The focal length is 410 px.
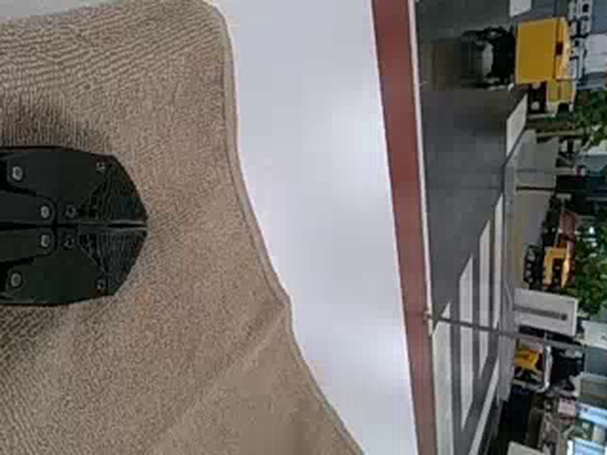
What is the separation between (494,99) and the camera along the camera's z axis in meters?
4.584

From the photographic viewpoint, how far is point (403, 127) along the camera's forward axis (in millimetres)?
2557

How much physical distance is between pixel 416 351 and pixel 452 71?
2.208 m

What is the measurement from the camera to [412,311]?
119.20 inches

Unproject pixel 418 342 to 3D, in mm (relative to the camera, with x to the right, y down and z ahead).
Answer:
(872, 880, 3202)

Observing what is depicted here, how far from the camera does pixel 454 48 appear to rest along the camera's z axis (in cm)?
326.1

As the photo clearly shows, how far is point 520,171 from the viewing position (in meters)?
6.344

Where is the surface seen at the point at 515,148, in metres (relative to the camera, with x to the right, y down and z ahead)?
(2.934, -1.099, 5.873)

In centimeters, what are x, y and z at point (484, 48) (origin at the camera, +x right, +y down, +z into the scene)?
(175.5, -174.7, 407.4)

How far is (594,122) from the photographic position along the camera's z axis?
7.524 meters

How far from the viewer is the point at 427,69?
9.302 feet

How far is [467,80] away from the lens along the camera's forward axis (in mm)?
3680

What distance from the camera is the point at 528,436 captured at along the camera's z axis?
7912mm
